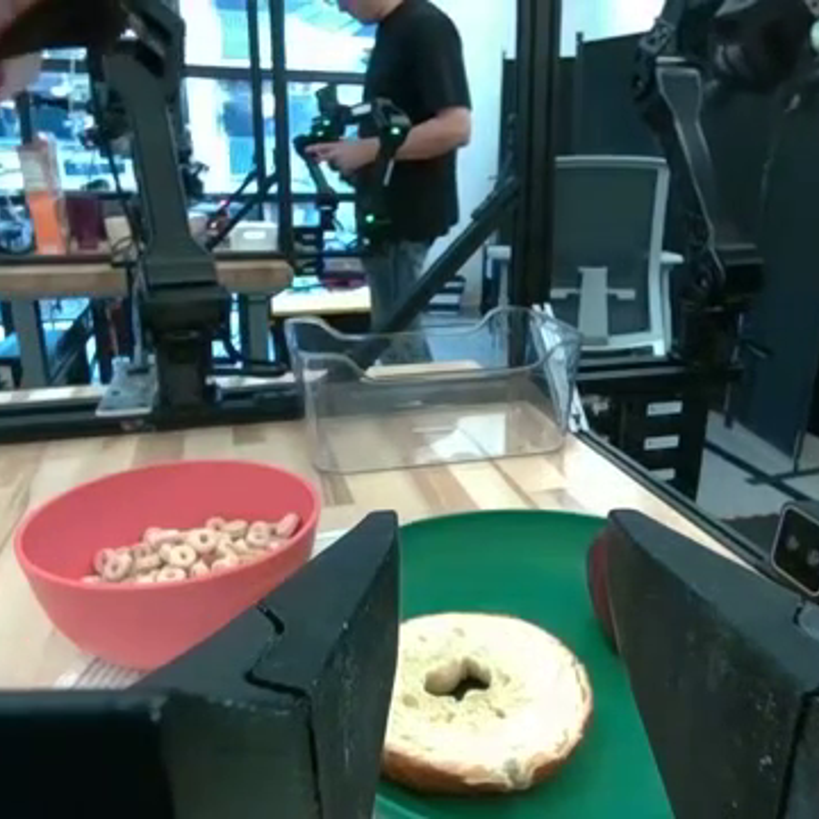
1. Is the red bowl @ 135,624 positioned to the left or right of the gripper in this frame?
left
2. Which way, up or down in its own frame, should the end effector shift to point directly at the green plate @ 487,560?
down
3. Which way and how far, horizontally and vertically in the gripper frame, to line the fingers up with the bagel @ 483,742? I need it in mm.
right 8 / down 166
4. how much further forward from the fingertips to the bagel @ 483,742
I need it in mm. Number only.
133
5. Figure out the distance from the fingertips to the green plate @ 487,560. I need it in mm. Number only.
347
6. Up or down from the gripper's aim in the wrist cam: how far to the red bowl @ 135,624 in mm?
down 143
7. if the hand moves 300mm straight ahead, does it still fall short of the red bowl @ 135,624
nope
